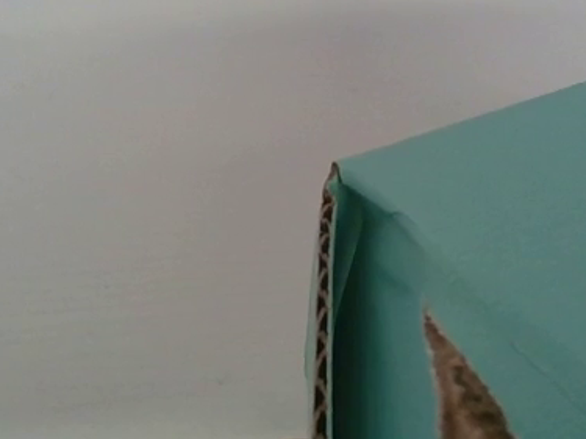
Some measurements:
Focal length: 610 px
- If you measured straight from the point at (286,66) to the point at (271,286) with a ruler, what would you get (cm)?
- Somewhere around 10.4 centimeters.
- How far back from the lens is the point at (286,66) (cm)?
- 27.9 centimeters from the camera.
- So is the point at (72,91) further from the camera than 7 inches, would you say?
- Yes.
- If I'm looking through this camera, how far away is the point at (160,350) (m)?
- It's about 0.216 meters away.
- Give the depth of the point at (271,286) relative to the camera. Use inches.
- That's 9.2 inches.
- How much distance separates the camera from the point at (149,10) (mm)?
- 275 millimeters or so.
